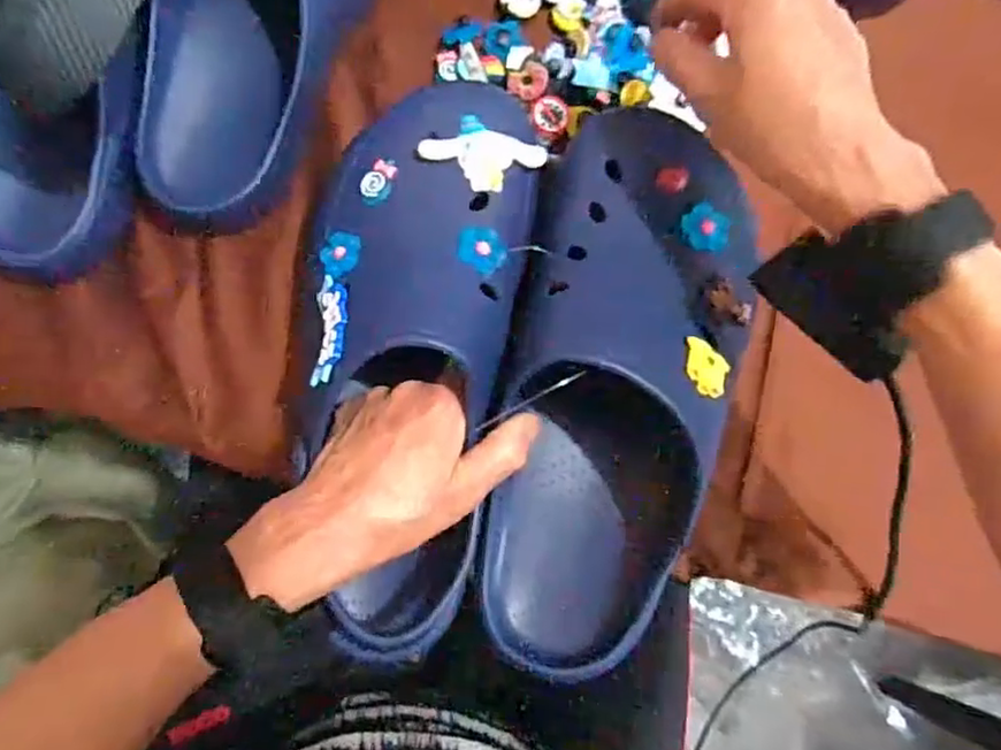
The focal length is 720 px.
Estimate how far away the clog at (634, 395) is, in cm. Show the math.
Opposite edges: (677, 116), (554, 684)
Actual size ≈ 29.0 cm
Size in pixels = √((677 - 554)² + (684 - 116)²) = 581 px
Distance from the camera = focal length · actual size / size in pixels = 720 · 29.0 / 581 = 35.9 cm
